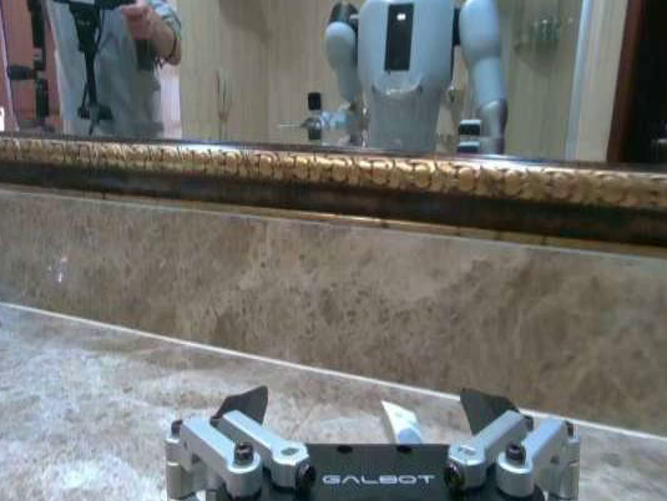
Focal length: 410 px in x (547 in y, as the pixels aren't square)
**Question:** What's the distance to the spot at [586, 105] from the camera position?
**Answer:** Roughly 1.70m

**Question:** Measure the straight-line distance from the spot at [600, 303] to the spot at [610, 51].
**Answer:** Roughly 1.48m

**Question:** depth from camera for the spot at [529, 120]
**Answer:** Roughly 2.08m

